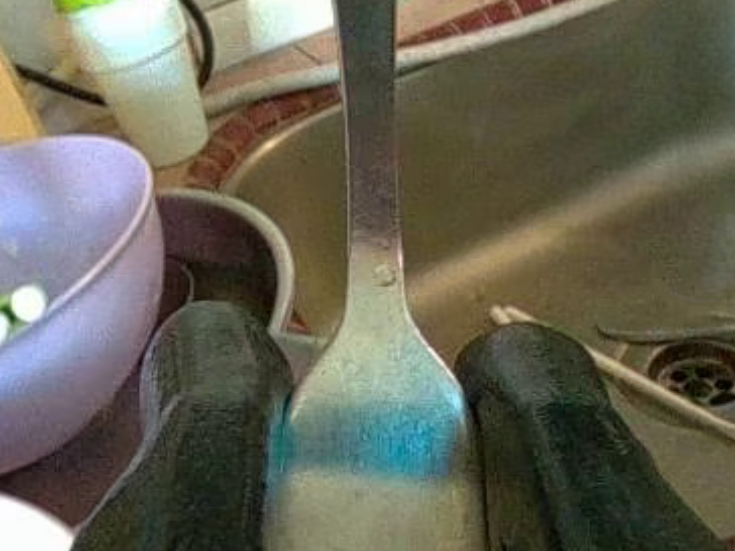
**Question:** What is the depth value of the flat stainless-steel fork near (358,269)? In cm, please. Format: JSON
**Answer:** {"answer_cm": 9.8}

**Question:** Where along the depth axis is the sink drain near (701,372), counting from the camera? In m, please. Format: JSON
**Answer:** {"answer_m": 0.449}

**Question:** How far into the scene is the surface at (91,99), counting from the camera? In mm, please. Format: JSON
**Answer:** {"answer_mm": 446}

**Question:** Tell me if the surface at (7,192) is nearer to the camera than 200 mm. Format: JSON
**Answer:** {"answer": false}

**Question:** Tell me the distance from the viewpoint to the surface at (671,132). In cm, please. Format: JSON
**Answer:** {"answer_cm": 54.5}

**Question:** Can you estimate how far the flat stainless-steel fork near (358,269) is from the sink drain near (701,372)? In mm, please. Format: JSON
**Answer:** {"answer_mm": 399}

